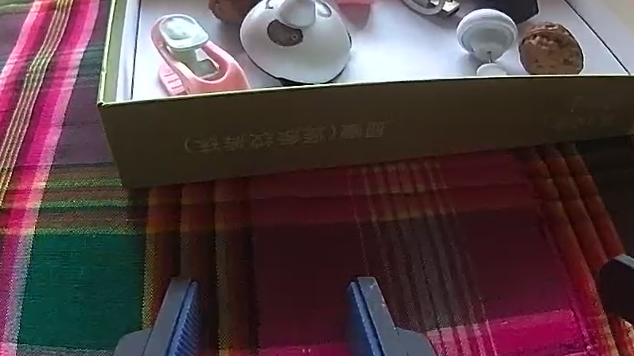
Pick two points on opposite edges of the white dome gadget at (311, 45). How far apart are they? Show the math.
True size ≈ 4.0 cm
Opposite edges: (249, 12), (345, 64)
Size in the image = √((345 - 249)² + (64 - 12)²) = 109 px
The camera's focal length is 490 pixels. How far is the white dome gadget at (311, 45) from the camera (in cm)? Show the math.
Distance = focal length · true size / size in the image = 490 · 4.0 / 109 = 18.0 cm
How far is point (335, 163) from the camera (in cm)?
15.2
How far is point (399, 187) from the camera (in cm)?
15.3
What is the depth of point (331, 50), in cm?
17.4
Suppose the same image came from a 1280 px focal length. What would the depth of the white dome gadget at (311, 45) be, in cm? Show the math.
Distance = focal length · true size / size in the image = 1280 · 4.0 / 109 = 47.0 cm
